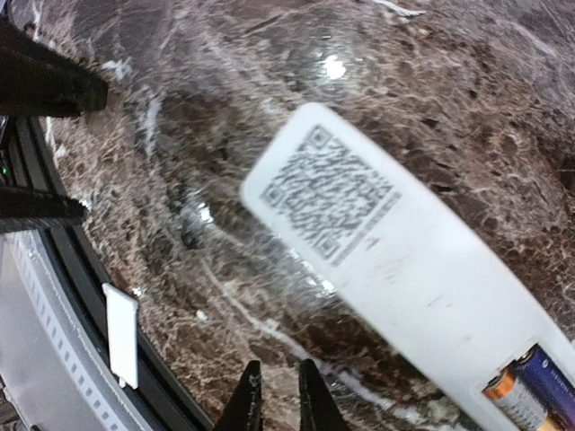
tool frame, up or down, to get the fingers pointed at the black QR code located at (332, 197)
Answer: up
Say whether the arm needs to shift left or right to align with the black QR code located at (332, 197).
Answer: right
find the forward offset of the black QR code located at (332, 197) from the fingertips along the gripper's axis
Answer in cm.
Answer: about 0.8 centimeters
